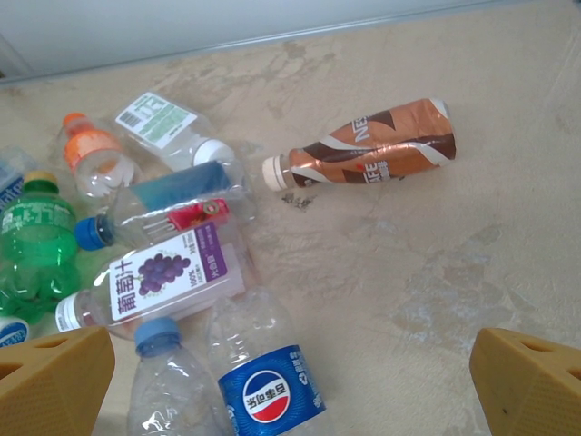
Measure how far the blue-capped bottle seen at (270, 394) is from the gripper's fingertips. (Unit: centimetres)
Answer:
~12.5 centimetres
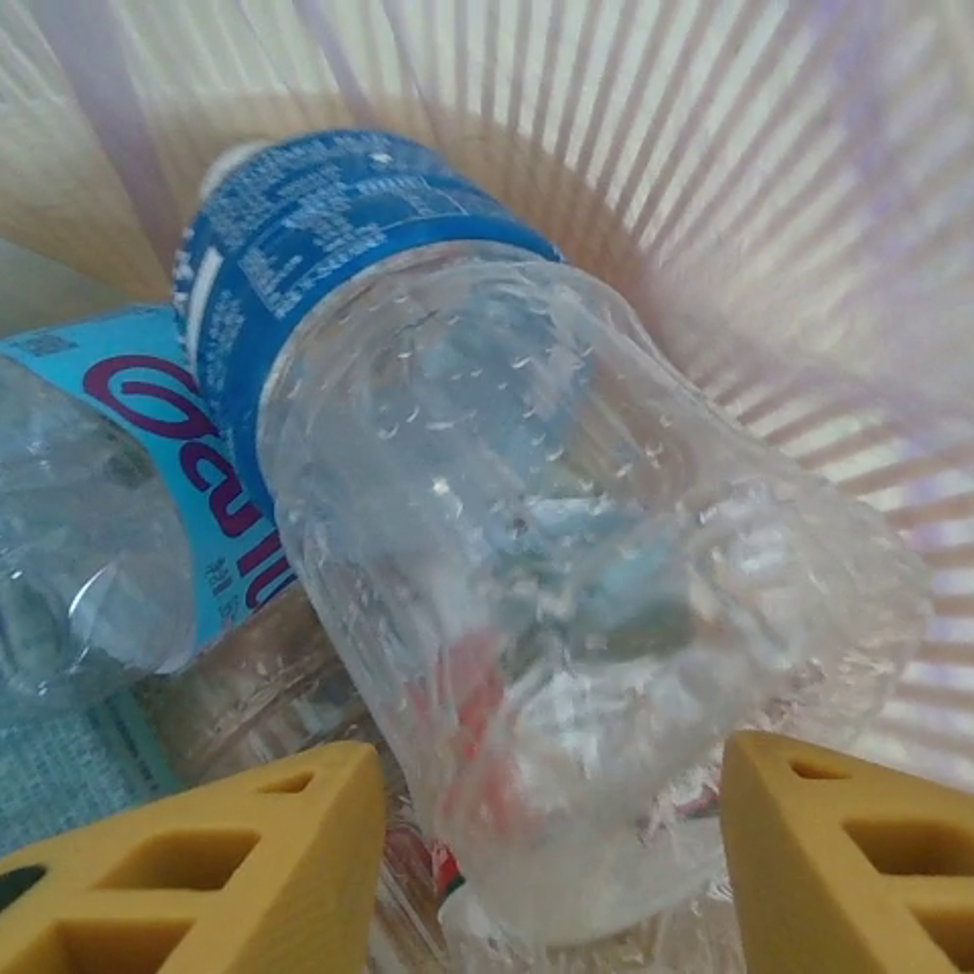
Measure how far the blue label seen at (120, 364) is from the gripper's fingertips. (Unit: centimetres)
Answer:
~10.9 centimetres
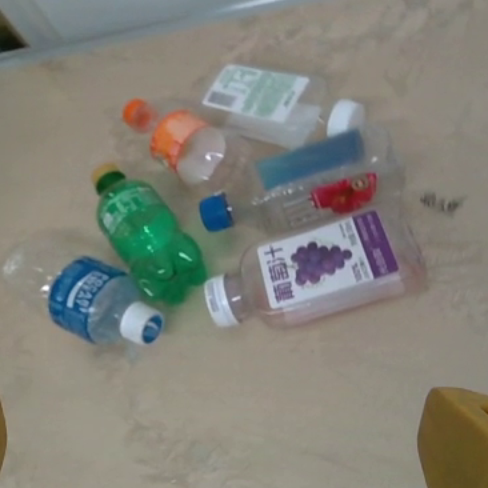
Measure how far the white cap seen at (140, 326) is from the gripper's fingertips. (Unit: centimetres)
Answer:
~32.0 centimetres
